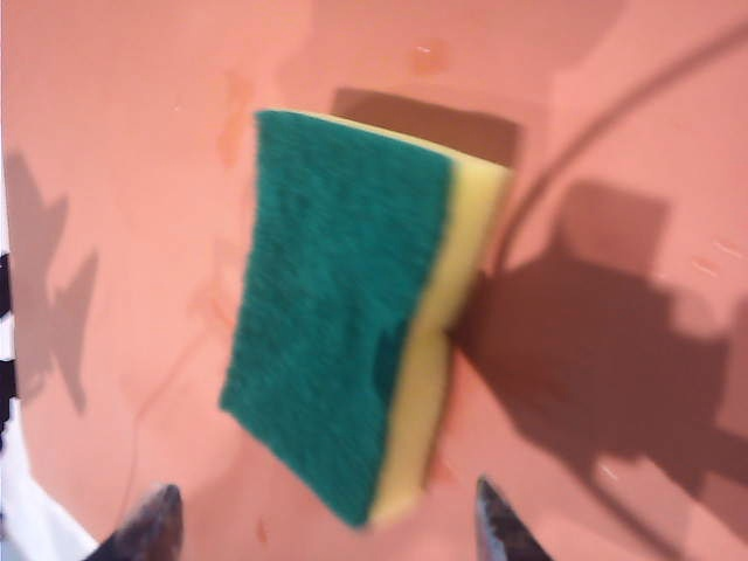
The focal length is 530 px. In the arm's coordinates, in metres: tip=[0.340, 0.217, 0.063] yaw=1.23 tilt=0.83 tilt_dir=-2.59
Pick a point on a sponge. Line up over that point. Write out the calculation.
Sponge: pixel (372, 221)
Going straight down, the gripper lands at: (507, 405)
Gap right in the picture ≈ -0.022 m
Gap up in the picture ≈ 0.048 m
Picture right, in the arm's axes = (cos(yaw), sin(yaw)) = (cos(1.23), sin(1.23)) = (0.334, 0.942)
Picture up, in the arm's axes = (-sin(yaw), cos(yaw)) = (-0.942, 0.334)
Move = gap right * picture right + gap up * picture up = -0.022 * (0.334, 0.942) + 0.048 * (-0.942, 0.334) = (-0.053, -0.005) m
New position = tip + move = (0.340, 0.217) + (-0.053, -0.005) = (0.287, 0.212) m
Distance to move = sqrt((-0.053)^2 + (-0.005)^2) = 0.053 m
Lined up to begin with (within 0.02 m)? 0.053 >= 0.02, so no
